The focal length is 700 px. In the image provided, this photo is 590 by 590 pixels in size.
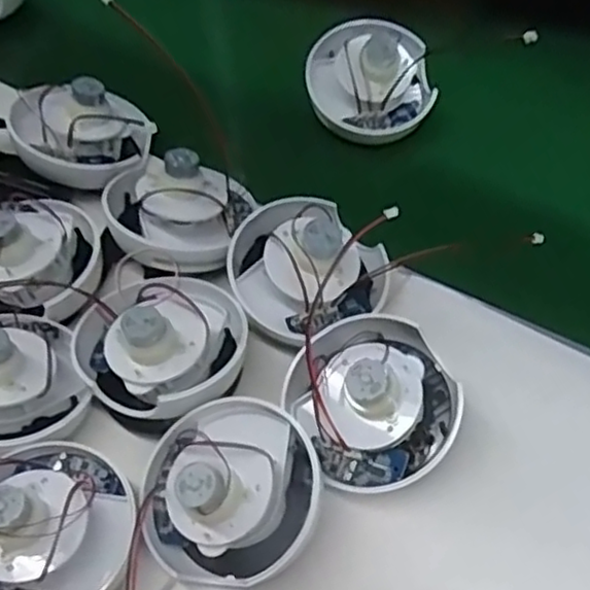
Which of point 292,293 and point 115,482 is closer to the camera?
point 115,482

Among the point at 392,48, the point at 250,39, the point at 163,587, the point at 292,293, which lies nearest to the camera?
the point at 163,587

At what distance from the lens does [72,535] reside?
36.6 cm

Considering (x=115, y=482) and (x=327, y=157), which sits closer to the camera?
(x=115, y=482)

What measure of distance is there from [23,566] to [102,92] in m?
0.35

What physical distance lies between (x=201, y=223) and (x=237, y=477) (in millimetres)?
214

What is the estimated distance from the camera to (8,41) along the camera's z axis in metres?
0.75

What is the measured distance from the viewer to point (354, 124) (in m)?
0.60

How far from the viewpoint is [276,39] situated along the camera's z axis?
0.83 metres

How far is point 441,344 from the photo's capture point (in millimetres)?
490

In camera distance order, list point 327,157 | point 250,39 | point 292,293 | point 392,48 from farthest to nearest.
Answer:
1. point 250,39
2. point 327,157
3. point 392,48
4. point 292,293

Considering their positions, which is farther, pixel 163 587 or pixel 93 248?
pixel 93 248

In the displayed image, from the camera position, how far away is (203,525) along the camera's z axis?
0.36 m

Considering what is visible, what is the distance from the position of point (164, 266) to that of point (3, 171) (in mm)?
180

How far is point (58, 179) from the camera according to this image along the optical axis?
559mm

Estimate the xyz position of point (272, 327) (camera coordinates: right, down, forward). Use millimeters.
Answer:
(-14, 23, 456)

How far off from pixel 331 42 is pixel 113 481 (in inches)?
15.58

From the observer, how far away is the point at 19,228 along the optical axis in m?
0.48

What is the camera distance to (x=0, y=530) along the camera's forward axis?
1.140ft

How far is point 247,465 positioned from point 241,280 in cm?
14.5

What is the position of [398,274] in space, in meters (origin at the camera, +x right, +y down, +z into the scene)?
(0.075, -0.012, 0.507)

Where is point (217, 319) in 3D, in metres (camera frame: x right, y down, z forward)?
(-0.051, 0.019, 0.478)

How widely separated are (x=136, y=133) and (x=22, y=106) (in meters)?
0.08
